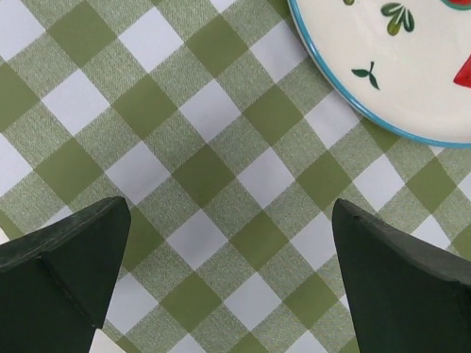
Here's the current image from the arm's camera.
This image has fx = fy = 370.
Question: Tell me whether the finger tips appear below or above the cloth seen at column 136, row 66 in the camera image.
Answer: below

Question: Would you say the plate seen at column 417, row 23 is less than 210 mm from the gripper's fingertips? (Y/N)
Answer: Y

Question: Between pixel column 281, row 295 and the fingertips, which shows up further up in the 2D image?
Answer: the fingertips

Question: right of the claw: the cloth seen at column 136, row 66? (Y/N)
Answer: N

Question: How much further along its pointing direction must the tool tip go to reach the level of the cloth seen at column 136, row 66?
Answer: 7.7 cm

